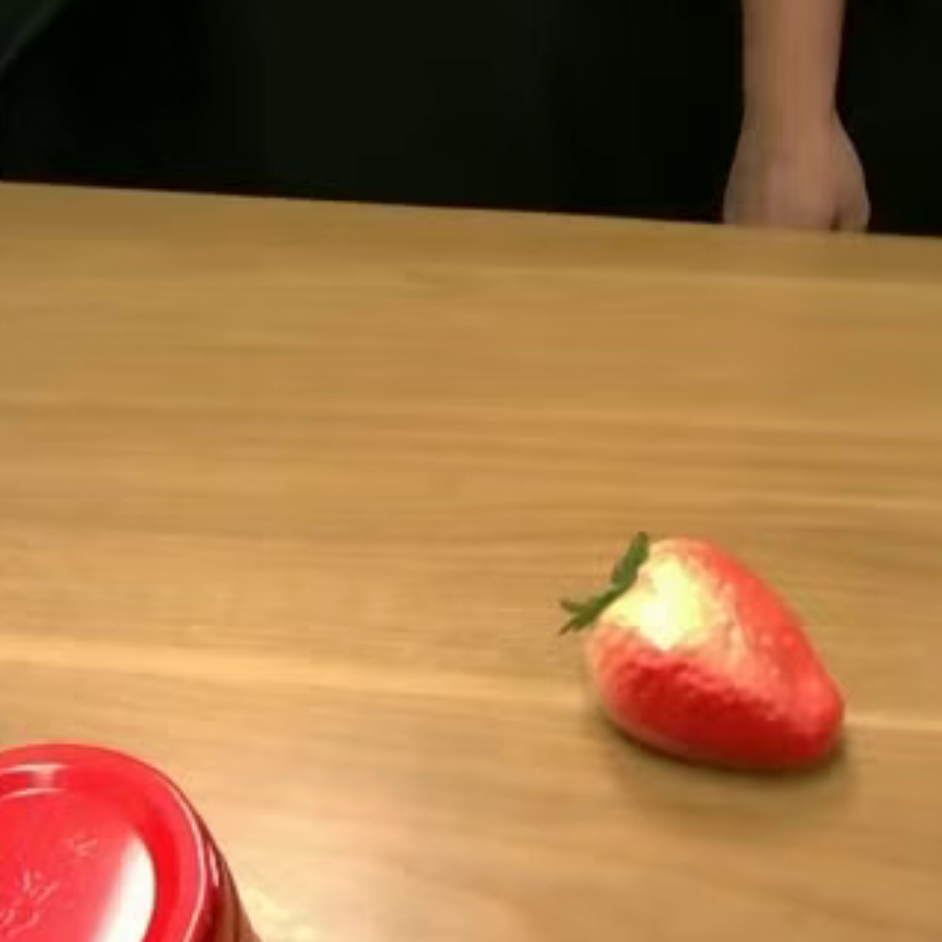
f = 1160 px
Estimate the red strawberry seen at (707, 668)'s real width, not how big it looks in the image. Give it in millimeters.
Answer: around 73 millimeters
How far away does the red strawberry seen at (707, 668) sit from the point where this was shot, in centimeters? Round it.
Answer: around 31 centimeters
